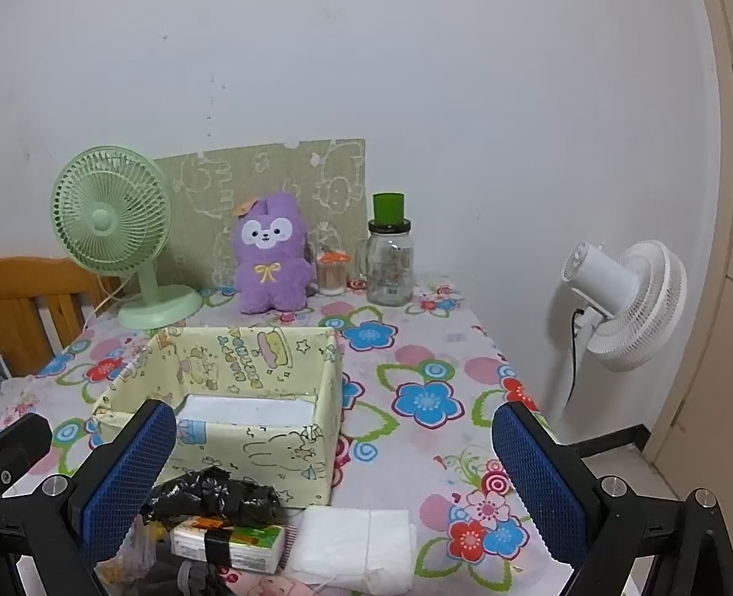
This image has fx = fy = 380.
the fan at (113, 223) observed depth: 0.467 m
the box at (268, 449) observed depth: 0.246 m
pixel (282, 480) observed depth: 0.261 m
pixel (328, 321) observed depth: 0.600 m
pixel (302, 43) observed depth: 0.590 m
